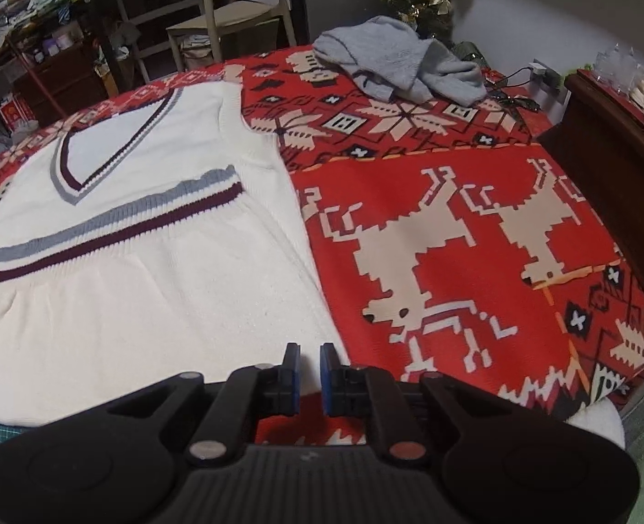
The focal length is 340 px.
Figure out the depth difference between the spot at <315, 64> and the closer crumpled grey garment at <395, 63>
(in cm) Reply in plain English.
by 9.6cm

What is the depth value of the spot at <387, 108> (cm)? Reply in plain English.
32.9cm, roughly.

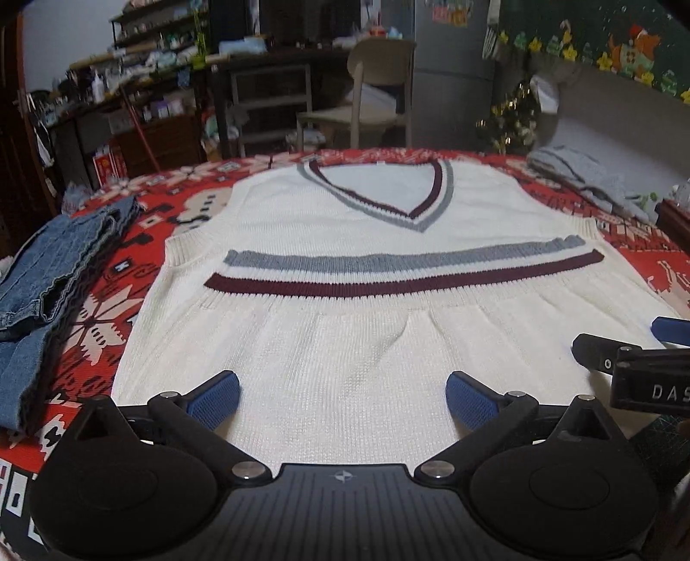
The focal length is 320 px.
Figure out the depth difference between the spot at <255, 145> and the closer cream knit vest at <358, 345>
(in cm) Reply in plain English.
by 152.3cm

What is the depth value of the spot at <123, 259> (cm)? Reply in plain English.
25.7cm, roughly.

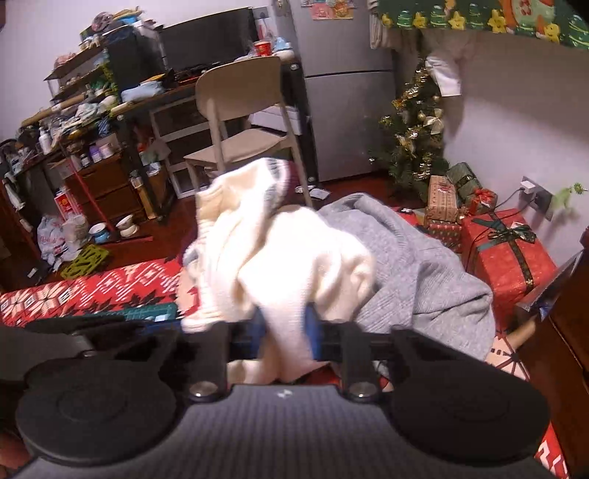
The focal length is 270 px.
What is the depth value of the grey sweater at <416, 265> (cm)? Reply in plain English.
18.9cm, roughly.

